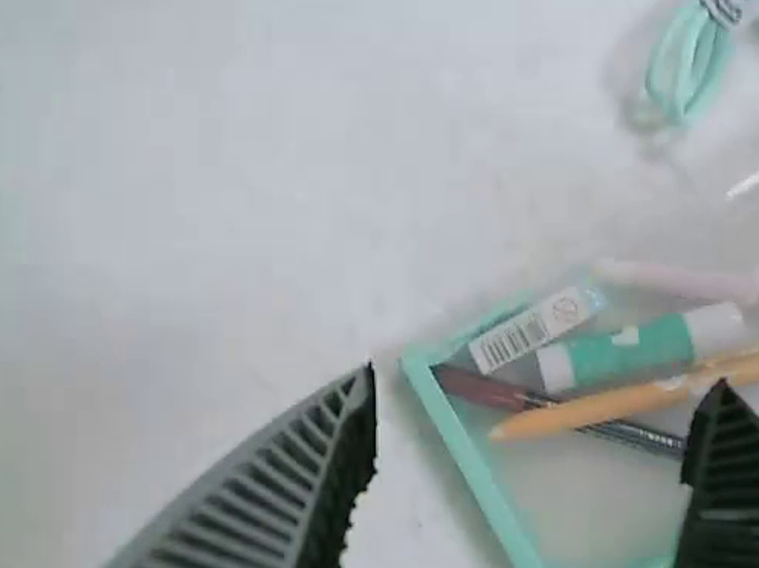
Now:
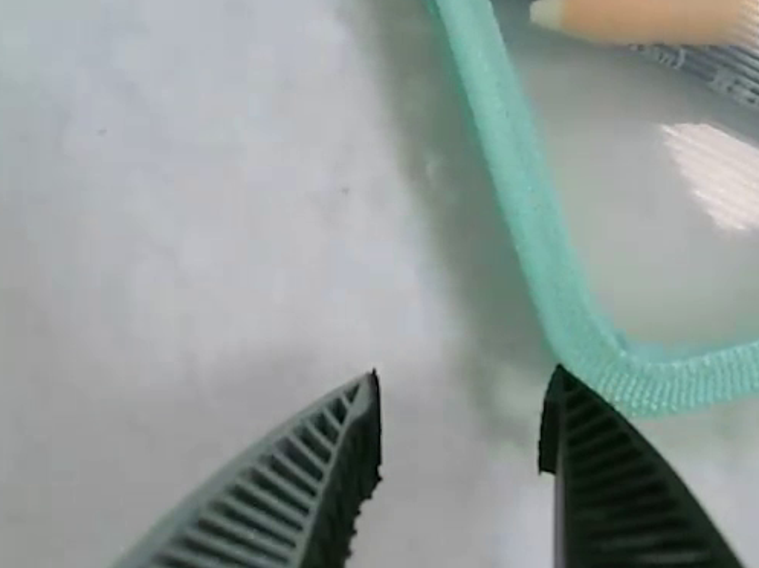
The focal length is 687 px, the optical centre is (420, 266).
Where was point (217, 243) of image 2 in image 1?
[361, 554]
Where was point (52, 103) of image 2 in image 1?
hidden
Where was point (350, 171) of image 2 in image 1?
[419, 499]
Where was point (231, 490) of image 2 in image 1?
on the gripper
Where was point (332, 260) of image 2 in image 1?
[422, 551]
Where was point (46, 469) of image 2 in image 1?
out of view
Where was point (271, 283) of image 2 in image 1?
out of view
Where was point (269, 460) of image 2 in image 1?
on the gripper
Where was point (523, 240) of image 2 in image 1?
[516, 543]
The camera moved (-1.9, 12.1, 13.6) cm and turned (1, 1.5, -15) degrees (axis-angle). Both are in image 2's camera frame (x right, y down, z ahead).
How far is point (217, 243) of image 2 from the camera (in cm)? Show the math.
Same point in image 1: (361, 554)
Lens distortion: small
With the camera's turn undone = (361, 554) rotated by (-1, -1.5, 15) degrees = (268, 541)
Parallax in y = 541 - 243 = 298 px
Pixels from centre = 541 - 266 = 275 px
Depth = (focal length * move down - pixels from centre * move ahead) / parallax = (687 * 12.1 - 275 * 13.6) / 298 = (8312.7 - 3740) / 298 = 4572.7 / 298 = 15.3 cm
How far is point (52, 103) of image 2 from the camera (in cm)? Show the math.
Same point in image 1: hidden, so can't triangulate
Estimated depth: about 16.6 cm
